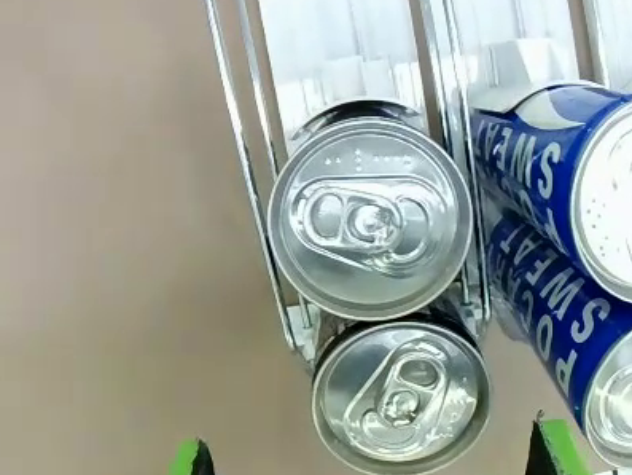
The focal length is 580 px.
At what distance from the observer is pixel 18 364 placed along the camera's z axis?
0.309 m

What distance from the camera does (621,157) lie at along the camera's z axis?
0.403ft

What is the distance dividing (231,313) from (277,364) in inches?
1.45

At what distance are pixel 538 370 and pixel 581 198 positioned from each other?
19.3 centimetres

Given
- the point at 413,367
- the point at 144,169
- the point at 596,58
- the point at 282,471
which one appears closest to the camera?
the point at 413,367

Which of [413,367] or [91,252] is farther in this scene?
[91,252]

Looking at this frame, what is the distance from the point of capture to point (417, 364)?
155 millimetres

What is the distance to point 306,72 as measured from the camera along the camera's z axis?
25.0 cm

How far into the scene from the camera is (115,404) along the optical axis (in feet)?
1.022

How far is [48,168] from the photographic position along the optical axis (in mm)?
276

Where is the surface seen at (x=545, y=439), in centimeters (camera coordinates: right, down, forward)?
(5.4, 4.7, 12.3)

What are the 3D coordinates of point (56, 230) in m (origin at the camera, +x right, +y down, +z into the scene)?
(-0.137, -0.006, 0.284)

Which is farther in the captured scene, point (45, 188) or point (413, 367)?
point (45, 188)

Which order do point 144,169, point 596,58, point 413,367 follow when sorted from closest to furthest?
point 413,367, point 596,58, point 144,169

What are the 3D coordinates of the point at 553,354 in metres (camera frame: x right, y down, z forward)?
(0.073, 0.035, 0.163)

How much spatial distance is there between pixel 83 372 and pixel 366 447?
0.208m

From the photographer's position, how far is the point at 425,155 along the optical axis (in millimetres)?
142

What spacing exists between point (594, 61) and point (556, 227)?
0.483ft

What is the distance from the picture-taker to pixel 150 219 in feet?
0.918

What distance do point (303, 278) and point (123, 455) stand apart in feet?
0.785

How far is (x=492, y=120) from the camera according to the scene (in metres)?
0.210

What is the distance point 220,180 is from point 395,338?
0.148 m

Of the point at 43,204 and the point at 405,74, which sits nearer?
the point at 405,74
